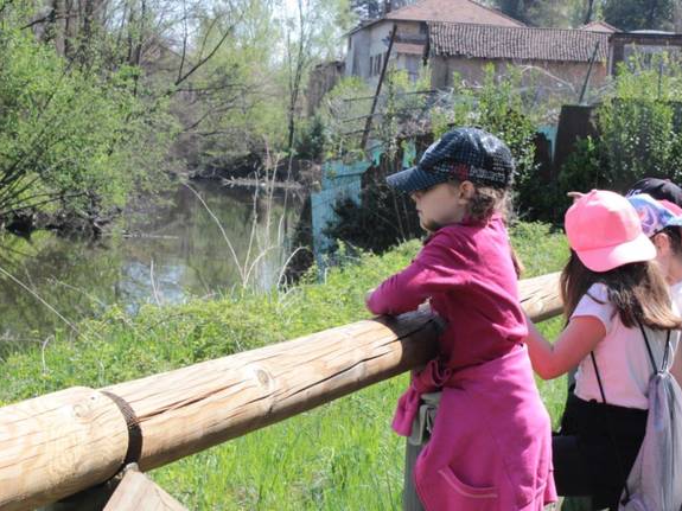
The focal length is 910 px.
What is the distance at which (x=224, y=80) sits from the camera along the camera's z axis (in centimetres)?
4085

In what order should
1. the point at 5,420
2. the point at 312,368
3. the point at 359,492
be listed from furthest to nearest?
the point at 359,492 → the point at 312,368 → the point at 5,420

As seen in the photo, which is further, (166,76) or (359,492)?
(166,76)

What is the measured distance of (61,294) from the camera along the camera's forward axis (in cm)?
1982

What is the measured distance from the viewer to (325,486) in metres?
3.72

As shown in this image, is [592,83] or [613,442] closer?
[613,442]

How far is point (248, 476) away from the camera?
3.87m

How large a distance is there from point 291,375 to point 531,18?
80.0 metres

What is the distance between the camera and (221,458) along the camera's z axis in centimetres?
418

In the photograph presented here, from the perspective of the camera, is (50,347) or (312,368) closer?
(312,368)

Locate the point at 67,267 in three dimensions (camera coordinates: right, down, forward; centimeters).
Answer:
(-715, 31, 2366)

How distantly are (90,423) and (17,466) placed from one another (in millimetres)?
177

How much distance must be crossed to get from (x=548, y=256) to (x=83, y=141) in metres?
16.8

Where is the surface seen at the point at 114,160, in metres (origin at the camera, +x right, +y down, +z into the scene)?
(-6.62, -2.77, 26.49)

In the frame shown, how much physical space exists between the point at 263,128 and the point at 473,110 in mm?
34002

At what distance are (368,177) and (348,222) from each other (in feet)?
3.68

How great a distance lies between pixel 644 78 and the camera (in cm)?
1703

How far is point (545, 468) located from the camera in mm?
2521

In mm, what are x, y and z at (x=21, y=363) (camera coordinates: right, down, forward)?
(-2867, 970, 8143)

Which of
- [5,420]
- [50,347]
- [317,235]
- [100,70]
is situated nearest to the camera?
[5,420]

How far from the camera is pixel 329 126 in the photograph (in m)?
25.1

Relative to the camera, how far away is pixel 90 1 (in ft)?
99.1

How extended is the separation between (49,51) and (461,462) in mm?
24319
